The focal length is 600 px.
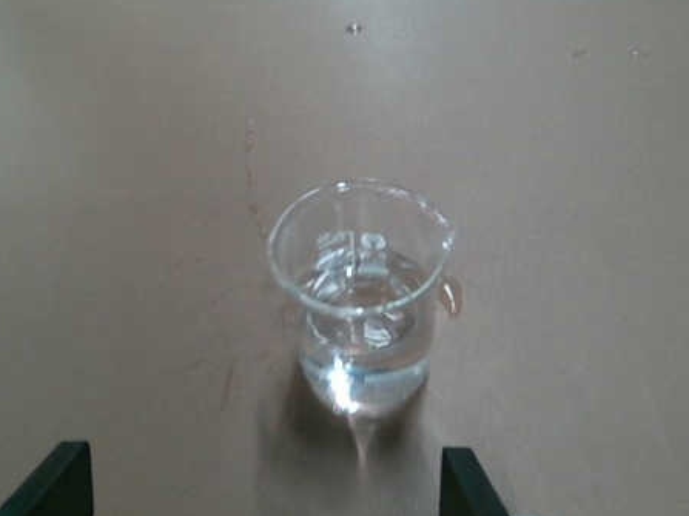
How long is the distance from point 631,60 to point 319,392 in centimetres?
23.6

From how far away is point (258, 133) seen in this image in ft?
0.935

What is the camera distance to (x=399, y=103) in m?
0.292

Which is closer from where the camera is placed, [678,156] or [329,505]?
[329,505]

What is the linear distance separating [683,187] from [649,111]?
0.050 meters

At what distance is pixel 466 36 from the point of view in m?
0.329

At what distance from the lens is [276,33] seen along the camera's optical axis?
34.4 cm

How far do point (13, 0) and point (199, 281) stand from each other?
0.309 m

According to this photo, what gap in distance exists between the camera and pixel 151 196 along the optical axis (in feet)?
0.856

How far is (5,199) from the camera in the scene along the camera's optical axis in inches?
10.42

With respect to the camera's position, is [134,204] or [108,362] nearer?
[108,362]

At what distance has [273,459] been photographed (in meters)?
0.182

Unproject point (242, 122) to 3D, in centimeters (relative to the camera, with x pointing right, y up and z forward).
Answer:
(-5.0, 6.7, 29.1)

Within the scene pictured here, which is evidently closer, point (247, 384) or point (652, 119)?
point (247, 384)

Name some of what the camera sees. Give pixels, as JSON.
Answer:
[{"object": "small clear glass beaker", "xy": [361, 308]}]

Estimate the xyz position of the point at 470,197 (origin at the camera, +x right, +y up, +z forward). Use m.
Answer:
(0.052, 0.025, 0.249)

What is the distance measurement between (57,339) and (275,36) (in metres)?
0.214

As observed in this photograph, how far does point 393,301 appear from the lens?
0.710ft
